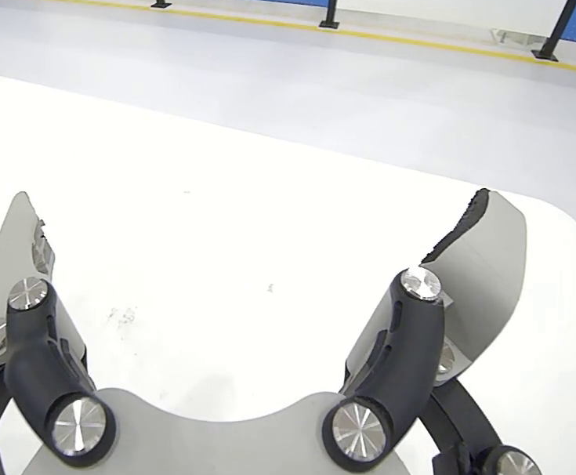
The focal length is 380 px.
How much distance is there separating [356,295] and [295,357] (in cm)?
8.2

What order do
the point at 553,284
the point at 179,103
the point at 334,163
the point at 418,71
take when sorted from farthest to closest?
the point at 418,71 → the point at 179,103 → the point at 334,163 → the point at 553,284

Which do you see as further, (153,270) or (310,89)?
(310,89)

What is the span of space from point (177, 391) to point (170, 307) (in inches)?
2.86

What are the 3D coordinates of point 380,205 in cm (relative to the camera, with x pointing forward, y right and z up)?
(45.0, 9.9, 3.2)

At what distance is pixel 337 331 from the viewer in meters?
0.346

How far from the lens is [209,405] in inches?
11.66

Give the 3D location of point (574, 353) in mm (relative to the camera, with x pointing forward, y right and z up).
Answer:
(354, 239, -99)

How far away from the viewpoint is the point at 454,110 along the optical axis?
5.979ft

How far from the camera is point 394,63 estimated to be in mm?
2127

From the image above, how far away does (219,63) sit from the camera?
2008 millimetres

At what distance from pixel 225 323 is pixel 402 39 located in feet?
8.408

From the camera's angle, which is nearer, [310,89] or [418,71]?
[310,89]

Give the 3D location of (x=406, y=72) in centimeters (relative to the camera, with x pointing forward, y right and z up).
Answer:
(205.4, 63.7, 88.4)

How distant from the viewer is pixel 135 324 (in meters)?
0.328

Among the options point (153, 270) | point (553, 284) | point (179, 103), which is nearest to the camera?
point (153, 270)

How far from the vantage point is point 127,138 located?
0.492 meters

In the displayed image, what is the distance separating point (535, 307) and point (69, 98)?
676 mm

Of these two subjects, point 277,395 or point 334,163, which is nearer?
point 277,395

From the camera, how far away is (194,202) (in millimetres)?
427

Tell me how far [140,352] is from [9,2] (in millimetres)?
3712

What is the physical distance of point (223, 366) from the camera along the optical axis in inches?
12.46

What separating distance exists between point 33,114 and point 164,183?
0.921 ft
